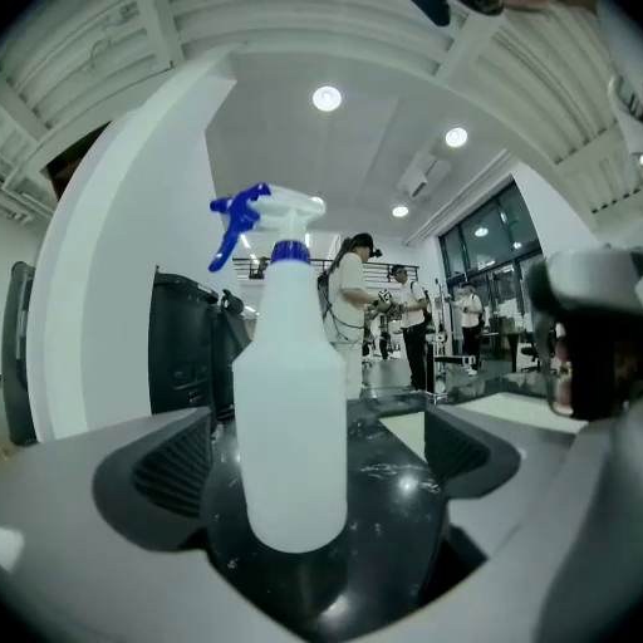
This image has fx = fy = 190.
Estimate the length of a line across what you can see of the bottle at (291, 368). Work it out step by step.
Real span ≈ 7.2 cm
Edges: (232, 371), (344, 366)
Span in the image = √((344 − 232)² + (371 − 366)²) = 112 px
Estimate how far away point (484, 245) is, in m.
4.140
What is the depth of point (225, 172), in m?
3.778
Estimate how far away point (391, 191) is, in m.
4.673
